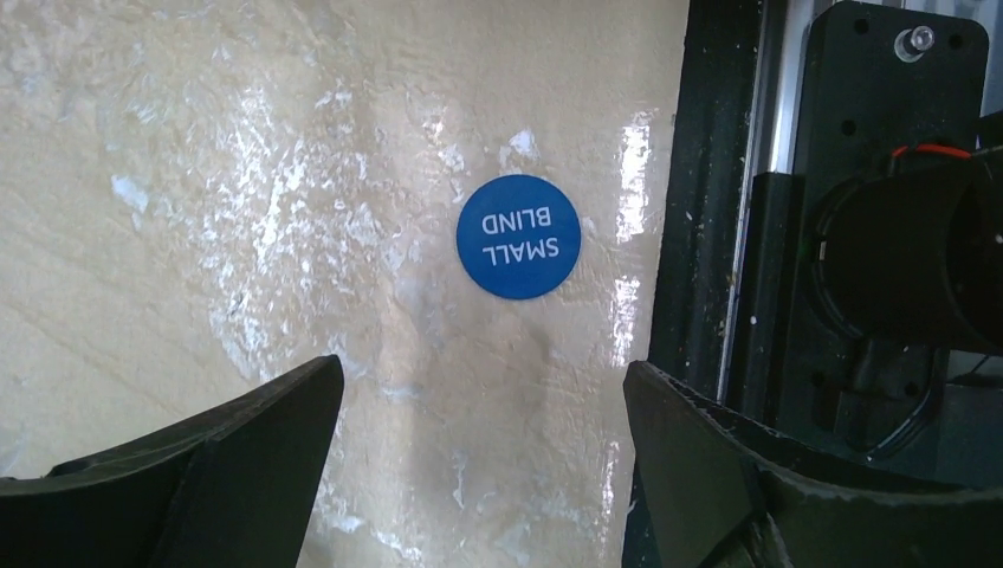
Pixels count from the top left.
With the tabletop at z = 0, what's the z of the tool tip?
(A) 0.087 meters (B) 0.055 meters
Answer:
(B) 0.055 meters
